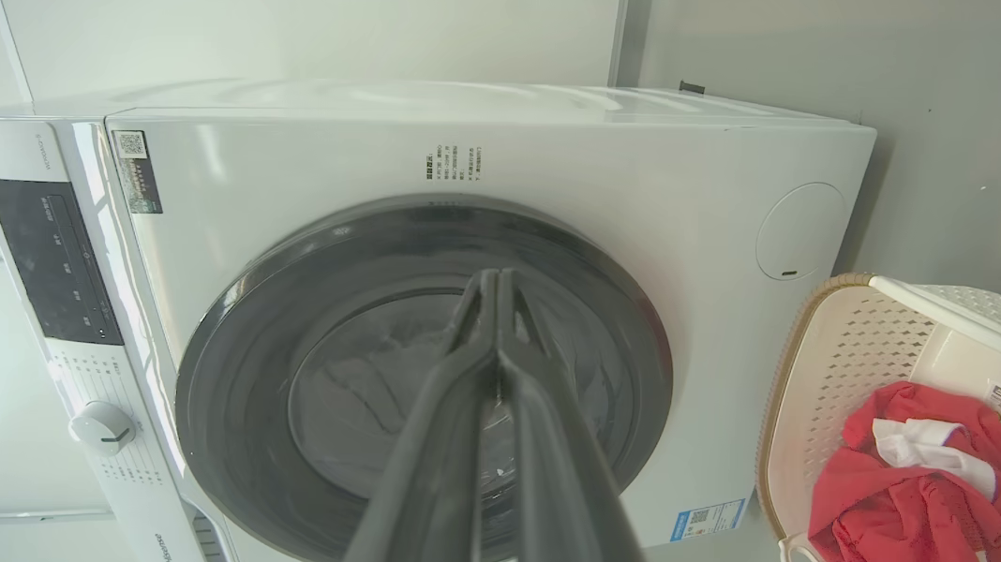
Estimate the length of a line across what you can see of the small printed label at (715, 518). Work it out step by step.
Physical span: about 10.4 cm
Opposite edges: (674, 527), (741, 513)
Apparent span = sqrt((741 - 674)^2 + (527 - 513)^2) = 68 px
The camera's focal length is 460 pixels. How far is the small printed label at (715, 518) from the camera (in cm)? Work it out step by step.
Distance = focal length * physical span / apparent span = 460 * 10.4 / 68 = 70.4 cm
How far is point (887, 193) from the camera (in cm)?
47.0
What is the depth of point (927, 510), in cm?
34.0
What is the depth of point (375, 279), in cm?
41.9
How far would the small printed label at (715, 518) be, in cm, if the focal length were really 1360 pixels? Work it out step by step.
Distance = focal length * physical span / apparent span = 1360 * 10.4 / 68 = 208.0 cm
